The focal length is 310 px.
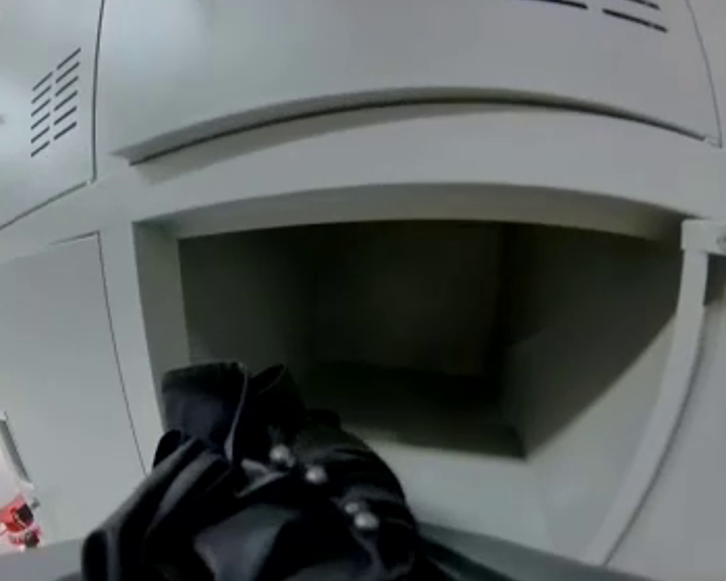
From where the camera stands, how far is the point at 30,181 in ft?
0.494

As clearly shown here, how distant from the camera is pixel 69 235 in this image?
0.144 meters

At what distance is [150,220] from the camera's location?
0.137 meters

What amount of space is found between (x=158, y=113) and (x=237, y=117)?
0.130 feet

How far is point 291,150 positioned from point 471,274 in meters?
0.431

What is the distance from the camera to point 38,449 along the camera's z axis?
167 mm

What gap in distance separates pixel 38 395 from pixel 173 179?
0.223 metres

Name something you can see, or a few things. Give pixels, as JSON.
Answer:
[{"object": "black folded umbrella", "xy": [258, 546]}]

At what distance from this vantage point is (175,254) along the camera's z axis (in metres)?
0.158

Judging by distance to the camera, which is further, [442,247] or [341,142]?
[442,247]

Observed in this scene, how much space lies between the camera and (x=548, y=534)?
7.44 inches

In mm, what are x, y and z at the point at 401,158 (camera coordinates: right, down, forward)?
(14, -45, 111)

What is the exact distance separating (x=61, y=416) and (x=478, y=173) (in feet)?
0.995

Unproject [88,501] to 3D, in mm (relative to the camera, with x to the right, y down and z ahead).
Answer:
(-237, 178, 165)

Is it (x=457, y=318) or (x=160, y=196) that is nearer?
(x=160, y=196)

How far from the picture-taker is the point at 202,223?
145 mm

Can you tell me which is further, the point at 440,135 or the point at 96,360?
the point at 96,360

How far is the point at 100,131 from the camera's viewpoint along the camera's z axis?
0.438 feet
